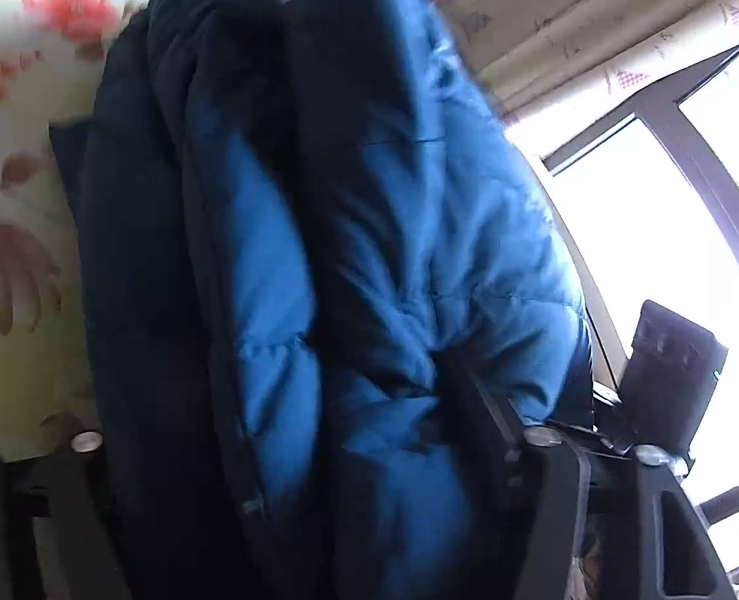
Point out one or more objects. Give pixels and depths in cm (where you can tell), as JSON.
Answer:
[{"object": "blue puffer jacket", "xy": [389, 219], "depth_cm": 8.3}, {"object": "bright window", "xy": [715, 219]}]

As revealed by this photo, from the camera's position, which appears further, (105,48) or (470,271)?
(105,48)

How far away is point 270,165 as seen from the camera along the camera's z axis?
8.1 cm

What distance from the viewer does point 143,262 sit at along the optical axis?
0.268 ft

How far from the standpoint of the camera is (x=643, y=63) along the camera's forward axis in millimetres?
565

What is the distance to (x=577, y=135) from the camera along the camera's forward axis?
109.9cm

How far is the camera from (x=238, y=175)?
2.94 inches

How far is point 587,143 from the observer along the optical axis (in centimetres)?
107.7

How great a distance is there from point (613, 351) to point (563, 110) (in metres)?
0.479

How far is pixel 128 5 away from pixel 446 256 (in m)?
0.267

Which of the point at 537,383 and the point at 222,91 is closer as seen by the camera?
the point at 222,91

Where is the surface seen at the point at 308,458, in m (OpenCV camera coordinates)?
(-0.012, 0.033, 0.078)

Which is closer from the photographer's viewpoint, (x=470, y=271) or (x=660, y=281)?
(x=470, y=271)

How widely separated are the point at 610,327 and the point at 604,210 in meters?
0.648

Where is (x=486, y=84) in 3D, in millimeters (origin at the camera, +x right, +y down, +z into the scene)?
(296, -505, 838)

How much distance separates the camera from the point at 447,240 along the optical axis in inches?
3.68

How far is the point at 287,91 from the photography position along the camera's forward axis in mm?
86

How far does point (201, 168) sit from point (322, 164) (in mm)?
26
